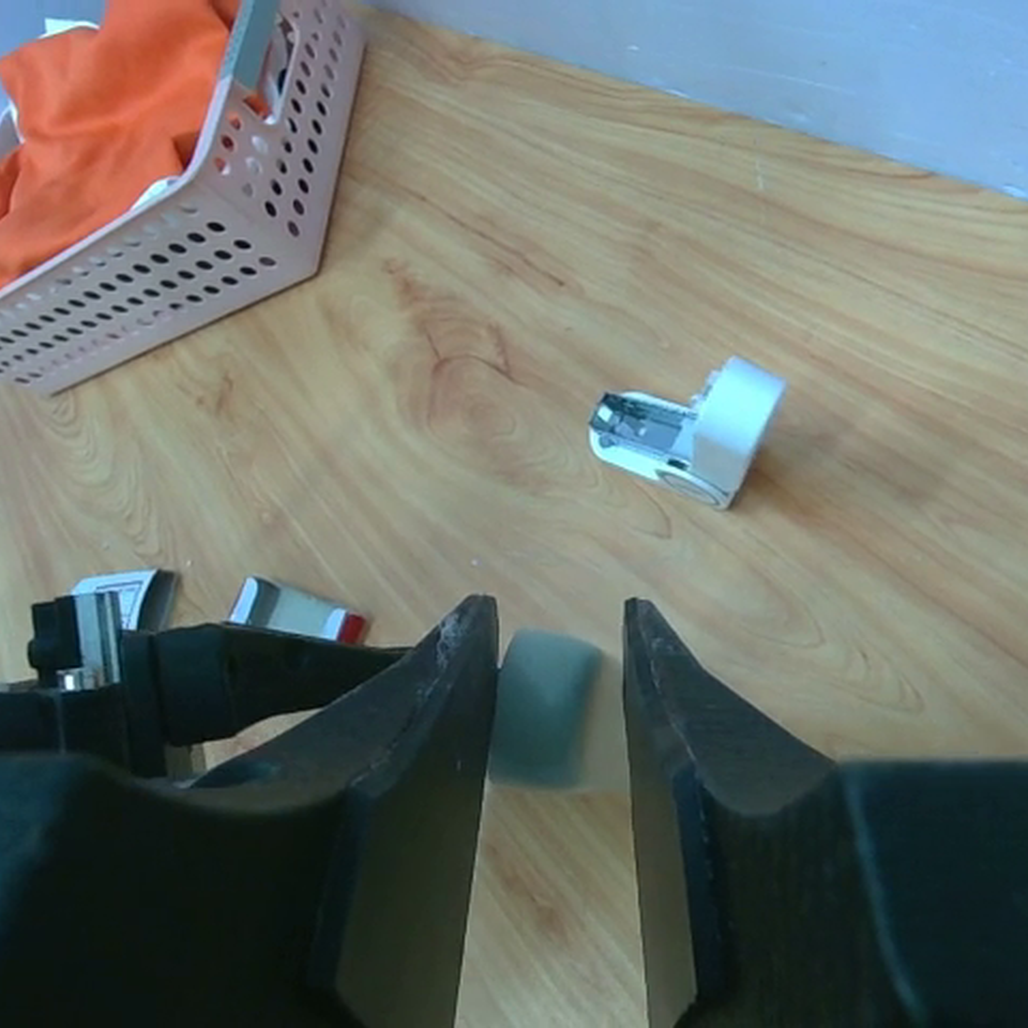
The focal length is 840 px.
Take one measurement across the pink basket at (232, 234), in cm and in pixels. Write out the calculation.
True size: about 30.7 cm
Edges: (33, 388), (363, 52)
Apparent size = sqrt((363 - 33)^2 + (388 - 52)^2) = 471 px
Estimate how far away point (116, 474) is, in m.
0.480
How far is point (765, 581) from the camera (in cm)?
25.1
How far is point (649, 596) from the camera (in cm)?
27.0
